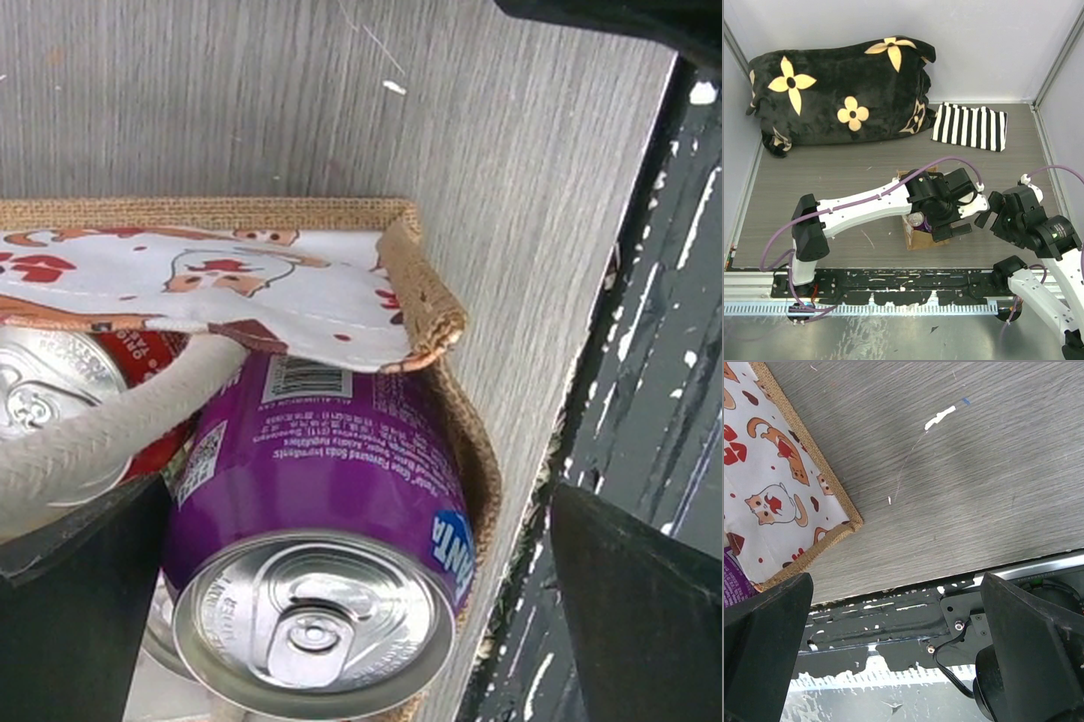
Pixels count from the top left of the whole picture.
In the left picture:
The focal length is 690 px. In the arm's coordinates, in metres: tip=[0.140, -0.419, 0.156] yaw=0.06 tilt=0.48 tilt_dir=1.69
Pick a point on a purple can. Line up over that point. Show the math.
Purple can: pixel (316, 553)
Going straight down, the gripper lands at: (357, 492)
Offset right in the picture ≈ -0.006 m
Offset up in the picture ≈ 0.001 m
Picture right, in the arm's axes = (cos(yaw), sin(yaw)) = (cos(0.06), sin(0.06)) = (0.998, 0.060)
Picture up, in the arm's axes = (-sin(yaw), cos(yaw)) = (-0.060, 0.998)
Move = offset right × picture right + offset up × picture up = -0.006 × (0.998, 0.060) + 0.001 × (-0.060, 0.998) = (-0.006, 0.001) m
Goal = tip + move = (0.140, -0.419) + (-0.006, 0.001) = (0.134, -0.418) m
Distance to move = √((-0.006)² + 0.001²) = 0.006 m
Lined up before the move (within 0.02 m)? 0.006 < 0.02, so yes
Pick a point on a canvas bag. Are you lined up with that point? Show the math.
Canvas bag: pixel (425, 290)
Going straight down, the gripper lands at: (357, 492)
Offset right in the picture ≈ 0.014 m
Offset up in the picture ≈ 0.037 m
Picture right, in the arm's axes = (cos(yaw), sin(yaw)) = (cos(0.06), sin(0.06)) = (0.998, 0.060)
Picture up, in the arm's axes = (-sin(yaw), cos(yaw)) = (-0.060, 0.998)
Move = offset right × picture right + offset up × picture up = 0.014 × (0.998, 0.060) + 0.037 × (-0.060, 0.998) = (0.012, 0.038) m
Goal = tip + move = (0.140, -0.419) + (0.012, 0.038) = (0.152, -0.381) m
Distance to move = √(0.012² + 0.038²) = 0.040 m
Lined up (within 0.02 m)? 0.040 ≥ 0.02, so no
